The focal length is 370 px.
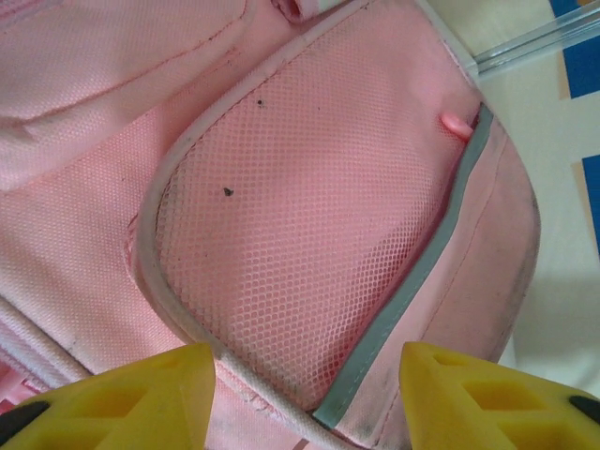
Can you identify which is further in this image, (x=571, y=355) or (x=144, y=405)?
(x=571, y=355)

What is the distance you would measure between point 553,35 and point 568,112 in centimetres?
14.3

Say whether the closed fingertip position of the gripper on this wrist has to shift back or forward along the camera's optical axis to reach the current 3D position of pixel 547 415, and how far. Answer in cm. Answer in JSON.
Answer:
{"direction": "back", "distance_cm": 3.5}

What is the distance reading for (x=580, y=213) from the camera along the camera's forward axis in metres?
0.608

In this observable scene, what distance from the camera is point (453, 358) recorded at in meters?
0.080

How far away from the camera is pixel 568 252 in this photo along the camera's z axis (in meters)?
0.613

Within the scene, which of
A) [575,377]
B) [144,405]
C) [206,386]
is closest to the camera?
[144,405]

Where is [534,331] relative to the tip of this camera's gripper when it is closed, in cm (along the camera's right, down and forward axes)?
(40.6, 15.1, 54.1)

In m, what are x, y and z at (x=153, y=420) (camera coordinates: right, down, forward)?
(-0.024, 0.033, 0.061)

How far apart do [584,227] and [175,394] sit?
726mm

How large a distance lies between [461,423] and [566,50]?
814mm

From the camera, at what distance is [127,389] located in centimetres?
7.2

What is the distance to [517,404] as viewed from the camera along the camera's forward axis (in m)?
0.068

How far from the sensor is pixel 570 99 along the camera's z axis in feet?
2.089

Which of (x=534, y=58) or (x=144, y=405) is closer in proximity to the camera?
(x=144, y=405)

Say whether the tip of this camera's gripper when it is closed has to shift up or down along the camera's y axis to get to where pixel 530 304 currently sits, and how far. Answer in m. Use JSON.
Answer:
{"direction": "down", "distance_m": 0.105}

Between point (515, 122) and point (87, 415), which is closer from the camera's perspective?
point (87, 415)

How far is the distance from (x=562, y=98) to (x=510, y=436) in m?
0.771

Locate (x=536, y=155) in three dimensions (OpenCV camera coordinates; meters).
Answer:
(0.427, -0.125, 0.660)

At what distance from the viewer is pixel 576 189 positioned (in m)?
0.616

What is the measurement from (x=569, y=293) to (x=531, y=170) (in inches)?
8.80

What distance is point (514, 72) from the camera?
703 mm

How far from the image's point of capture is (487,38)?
2.214 feet

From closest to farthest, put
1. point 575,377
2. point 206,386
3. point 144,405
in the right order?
point 144,405 < point 206,386 < point 575,377

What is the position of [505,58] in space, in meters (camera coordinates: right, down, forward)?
(0.393, -0.318, 0.699)

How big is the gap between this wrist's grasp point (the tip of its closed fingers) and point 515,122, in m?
0.757

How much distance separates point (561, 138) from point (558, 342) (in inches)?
13.80
